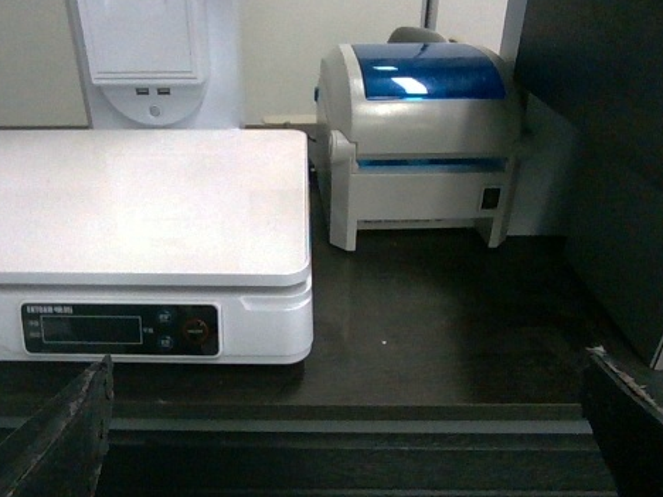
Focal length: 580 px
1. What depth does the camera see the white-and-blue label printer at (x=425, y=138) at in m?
around 0.51 metres
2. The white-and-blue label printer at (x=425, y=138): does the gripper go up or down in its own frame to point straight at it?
down
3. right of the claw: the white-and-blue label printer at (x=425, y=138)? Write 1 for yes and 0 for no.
1
